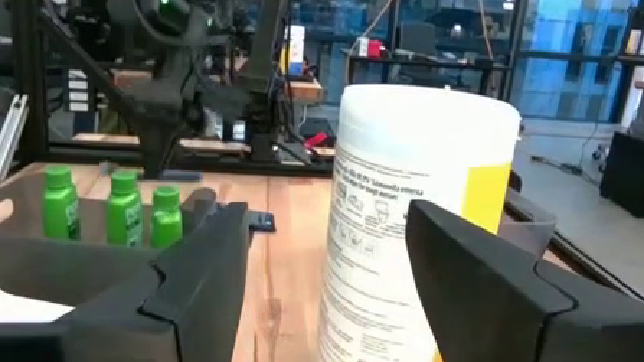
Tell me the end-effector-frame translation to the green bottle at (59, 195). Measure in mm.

left by 223 mm, down by 134 mm, forward by 287 mm

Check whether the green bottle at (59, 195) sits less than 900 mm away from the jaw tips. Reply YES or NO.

YES

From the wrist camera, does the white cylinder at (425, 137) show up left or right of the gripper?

right

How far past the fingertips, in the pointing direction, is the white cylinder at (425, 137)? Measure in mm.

135 mm

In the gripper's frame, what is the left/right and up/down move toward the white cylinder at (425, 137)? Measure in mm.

right by 58 mm, down by 25 mm

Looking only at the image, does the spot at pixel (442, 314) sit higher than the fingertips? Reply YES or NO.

NO

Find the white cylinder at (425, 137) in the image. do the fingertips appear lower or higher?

lower

